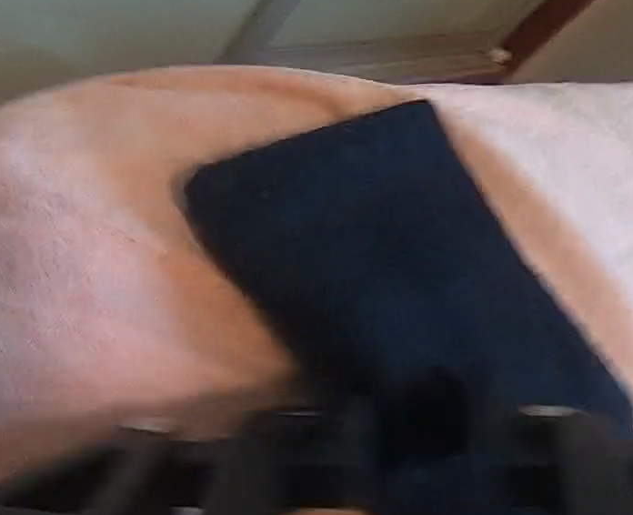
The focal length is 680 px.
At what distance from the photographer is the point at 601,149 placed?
0.300 metres

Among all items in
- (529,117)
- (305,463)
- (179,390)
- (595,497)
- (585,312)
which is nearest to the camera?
(595,497)

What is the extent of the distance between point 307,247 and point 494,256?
2.20 inches

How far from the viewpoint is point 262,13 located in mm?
611

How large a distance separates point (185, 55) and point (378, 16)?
13.90 inches

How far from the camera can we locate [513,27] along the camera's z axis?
47.92 inches

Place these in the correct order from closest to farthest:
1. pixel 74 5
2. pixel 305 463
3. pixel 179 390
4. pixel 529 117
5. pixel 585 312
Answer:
pixel 305 463, pixel 179 390, pixel 585 312, pixel 529 117, pixel 74 5

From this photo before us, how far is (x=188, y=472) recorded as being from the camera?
96 millimetres

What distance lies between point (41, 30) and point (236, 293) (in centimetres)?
39.4

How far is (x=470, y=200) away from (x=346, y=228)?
0.144ft

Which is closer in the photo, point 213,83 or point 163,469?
point 163,469

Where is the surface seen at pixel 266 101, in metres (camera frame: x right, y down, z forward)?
(-0.014, -0.042, 0.183)

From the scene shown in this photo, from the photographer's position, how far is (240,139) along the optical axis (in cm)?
17.1

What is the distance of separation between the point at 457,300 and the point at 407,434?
4.1cm

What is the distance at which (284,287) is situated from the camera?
0.494ft

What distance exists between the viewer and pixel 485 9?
3.509 feet

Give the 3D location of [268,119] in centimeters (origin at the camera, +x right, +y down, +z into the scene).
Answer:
(-1.3, -3.6, 18.0)

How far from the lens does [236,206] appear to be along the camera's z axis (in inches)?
6.09

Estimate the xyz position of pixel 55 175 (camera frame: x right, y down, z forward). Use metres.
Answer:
(-0.058, -0.017, 0.142)

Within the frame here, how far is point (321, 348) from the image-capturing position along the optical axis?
5.87 inches

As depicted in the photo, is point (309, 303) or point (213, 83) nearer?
point (309, 303)

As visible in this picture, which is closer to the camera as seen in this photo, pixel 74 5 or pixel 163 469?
pixel 163 469
